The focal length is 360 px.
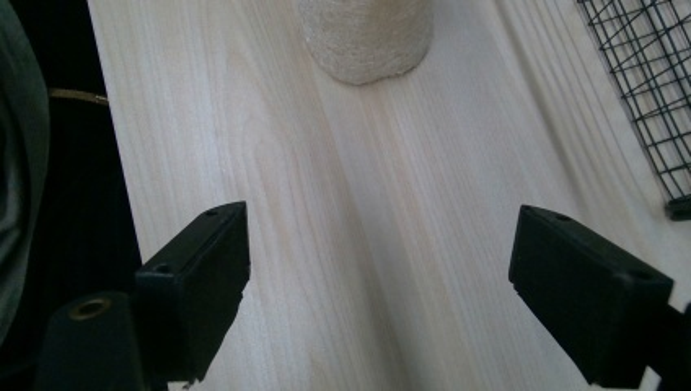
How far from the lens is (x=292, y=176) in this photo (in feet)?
0.565

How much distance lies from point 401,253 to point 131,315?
0.401ft

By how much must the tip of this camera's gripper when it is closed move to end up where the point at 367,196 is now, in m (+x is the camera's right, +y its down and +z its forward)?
(0.002, -0.006, 0.057)

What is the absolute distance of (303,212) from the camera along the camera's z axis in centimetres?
16.9

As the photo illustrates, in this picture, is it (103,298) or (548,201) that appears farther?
(548,201)

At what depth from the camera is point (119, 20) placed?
0.625ft

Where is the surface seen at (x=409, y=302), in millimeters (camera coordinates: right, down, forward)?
(30, 49, 161)

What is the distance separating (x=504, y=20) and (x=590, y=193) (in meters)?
0.095

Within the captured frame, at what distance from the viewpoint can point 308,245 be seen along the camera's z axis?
0.167 metres

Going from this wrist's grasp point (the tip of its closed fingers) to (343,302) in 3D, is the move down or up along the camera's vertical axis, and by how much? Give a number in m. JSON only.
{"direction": "down", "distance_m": 0.043}

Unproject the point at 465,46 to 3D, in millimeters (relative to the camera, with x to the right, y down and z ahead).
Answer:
(61, -75, 178)

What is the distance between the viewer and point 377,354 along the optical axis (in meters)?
0.158

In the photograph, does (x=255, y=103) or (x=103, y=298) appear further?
(x=255, y=103)

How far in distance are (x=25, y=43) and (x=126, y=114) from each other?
19.7cm

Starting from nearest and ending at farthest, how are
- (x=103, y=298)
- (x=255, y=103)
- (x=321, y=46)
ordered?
(x=103, y=298) → (x=321, y=46) → (x=255, y=103)

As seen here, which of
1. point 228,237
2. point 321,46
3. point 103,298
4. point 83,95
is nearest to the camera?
point 103,298

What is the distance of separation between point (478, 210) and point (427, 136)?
43 mm

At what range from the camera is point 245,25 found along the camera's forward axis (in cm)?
18.6

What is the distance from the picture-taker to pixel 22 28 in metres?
0.288

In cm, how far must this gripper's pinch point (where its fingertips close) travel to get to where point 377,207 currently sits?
5.6

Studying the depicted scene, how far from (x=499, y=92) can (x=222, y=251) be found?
15.3 cm

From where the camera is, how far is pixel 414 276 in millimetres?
163

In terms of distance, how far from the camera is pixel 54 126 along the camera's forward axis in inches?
11.03

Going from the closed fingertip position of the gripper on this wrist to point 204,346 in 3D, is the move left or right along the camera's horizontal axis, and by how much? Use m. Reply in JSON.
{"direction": "left", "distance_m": 0.037}

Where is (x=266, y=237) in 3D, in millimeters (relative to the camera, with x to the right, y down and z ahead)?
(-37, 20, 169)

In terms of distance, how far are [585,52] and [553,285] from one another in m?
0.149

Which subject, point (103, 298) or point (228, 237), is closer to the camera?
point (103, 298)
